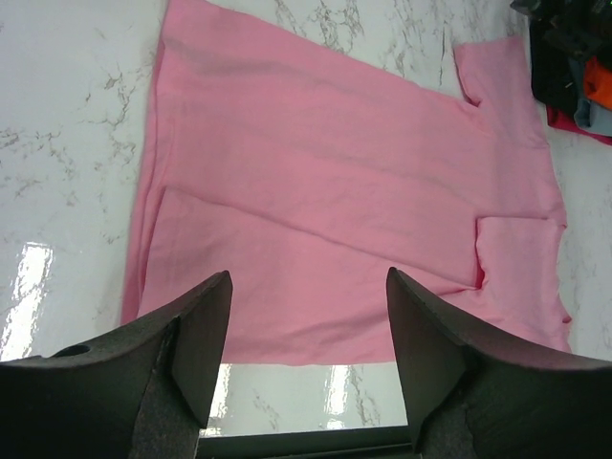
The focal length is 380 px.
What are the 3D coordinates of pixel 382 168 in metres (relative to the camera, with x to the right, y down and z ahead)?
(0.083, -0.072, 0.433)

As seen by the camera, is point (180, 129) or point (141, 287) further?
point (180, 129)

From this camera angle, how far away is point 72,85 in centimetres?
28.6

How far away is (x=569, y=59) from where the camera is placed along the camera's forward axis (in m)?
0.59

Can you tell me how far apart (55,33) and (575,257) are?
30.24 inches

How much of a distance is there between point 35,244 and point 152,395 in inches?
10.02

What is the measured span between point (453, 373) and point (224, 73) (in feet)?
1.12

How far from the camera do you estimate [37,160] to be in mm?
271

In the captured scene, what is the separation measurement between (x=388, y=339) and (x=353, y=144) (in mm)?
222

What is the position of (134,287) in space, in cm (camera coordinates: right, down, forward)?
(-14.0, 4.5, 29.6)

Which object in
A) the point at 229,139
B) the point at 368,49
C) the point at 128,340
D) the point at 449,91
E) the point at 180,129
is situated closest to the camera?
the point at 128,340

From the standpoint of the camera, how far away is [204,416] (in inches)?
4.38

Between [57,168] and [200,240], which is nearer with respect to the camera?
[57,168]

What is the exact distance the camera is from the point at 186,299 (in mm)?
109

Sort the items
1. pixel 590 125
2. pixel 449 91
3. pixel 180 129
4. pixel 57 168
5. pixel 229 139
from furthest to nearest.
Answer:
pixel 590 125 → pixel 449 91 → pixel 229 139 → pixel 180 129 → pixel 57 168

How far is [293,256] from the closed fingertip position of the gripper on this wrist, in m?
0.22

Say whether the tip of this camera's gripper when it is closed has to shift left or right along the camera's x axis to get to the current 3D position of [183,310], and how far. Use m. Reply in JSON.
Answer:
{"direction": "left", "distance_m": 0.032}

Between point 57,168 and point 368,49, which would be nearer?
point 57,168

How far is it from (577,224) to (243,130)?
24.30 inches

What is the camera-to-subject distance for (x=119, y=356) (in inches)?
2.63

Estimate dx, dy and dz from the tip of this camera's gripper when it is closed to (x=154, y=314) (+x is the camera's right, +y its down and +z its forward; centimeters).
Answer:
(-3.9, 0.3, -5.3)

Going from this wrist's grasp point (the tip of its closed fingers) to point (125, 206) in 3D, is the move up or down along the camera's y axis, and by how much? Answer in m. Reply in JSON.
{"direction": "up", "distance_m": 0.039}

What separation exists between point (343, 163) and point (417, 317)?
1.045 feet

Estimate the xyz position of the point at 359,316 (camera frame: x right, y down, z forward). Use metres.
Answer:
(0.052, 0.091, 0.402)

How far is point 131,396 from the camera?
0.07 meters

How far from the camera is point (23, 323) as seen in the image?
260 mm

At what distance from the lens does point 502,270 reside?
53.1cm
